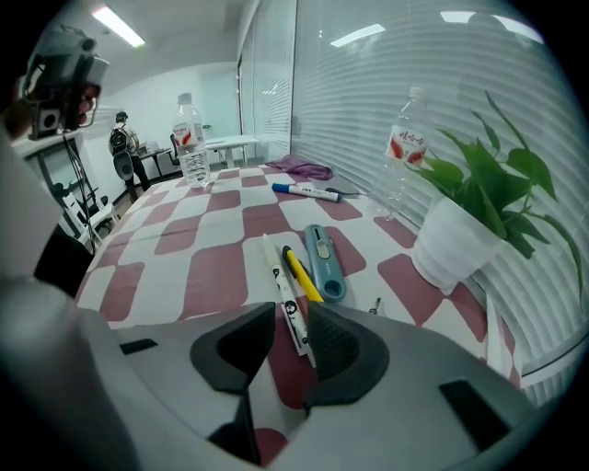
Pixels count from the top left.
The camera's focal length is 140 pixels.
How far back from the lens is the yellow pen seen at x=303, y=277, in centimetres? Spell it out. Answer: thirteen centimetres
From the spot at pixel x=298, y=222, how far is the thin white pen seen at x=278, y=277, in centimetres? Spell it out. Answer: ten centimetres
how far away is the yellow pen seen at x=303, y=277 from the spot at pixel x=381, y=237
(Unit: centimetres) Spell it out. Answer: fifteen centimetres
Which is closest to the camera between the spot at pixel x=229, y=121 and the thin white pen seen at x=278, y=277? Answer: the thin white pen seen at x=278, y=277
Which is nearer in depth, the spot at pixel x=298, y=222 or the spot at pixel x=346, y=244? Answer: the spot at pixel x=346, y=244
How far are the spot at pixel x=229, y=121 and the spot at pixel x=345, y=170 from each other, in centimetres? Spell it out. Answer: three hundred thirty-nine centimetres
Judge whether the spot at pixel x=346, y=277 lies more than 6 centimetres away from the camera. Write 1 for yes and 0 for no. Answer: 1
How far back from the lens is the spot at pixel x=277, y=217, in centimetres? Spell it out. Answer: twenty-two centimetres
